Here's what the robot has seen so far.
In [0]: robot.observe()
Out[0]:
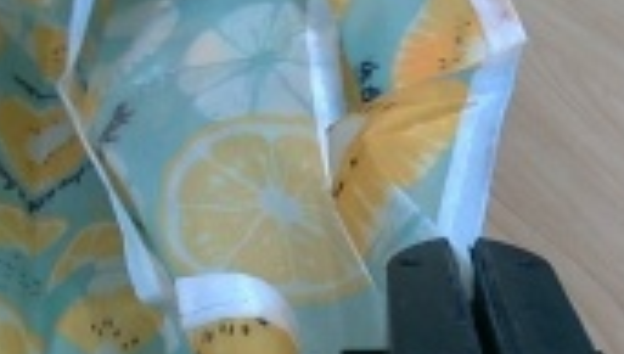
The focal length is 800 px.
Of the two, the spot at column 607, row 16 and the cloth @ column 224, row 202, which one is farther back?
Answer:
The spot at column 607, row 16
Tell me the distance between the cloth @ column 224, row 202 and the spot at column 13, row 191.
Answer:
0.111 meters
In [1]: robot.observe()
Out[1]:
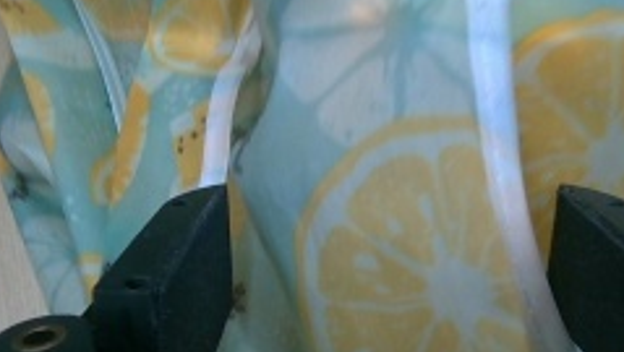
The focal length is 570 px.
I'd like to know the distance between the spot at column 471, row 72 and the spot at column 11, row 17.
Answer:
0.132 meters
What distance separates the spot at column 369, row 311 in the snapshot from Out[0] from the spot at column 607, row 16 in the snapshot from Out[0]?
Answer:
0.382 meters
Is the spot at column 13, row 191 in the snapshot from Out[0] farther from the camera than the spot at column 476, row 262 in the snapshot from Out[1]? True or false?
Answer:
True
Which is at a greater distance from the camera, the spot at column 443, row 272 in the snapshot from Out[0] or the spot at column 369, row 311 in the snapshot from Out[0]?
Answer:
The spot at column 369, row 311 in the snapshot from Out[0]
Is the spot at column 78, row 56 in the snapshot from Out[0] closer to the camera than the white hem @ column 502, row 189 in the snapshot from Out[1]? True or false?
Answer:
False
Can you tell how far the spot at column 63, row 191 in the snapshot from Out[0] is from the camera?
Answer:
0.247 meters
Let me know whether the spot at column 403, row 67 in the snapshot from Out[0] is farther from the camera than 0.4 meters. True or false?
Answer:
False
